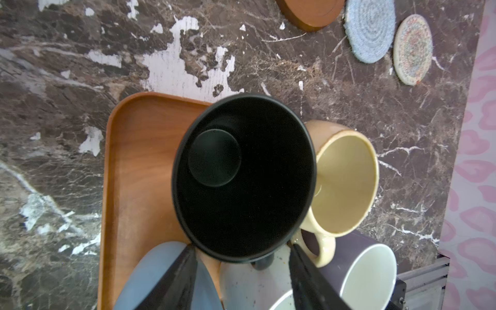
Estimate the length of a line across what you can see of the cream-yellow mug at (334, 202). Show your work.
Physical span ≈ 12.2 cm
Edges: (328, 262), (344, 126)
Span in the image = √((344 − 328)² + (262 − 126)²) = 137 px
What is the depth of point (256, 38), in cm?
19.8
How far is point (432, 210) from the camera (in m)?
0.39
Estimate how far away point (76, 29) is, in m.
0.14
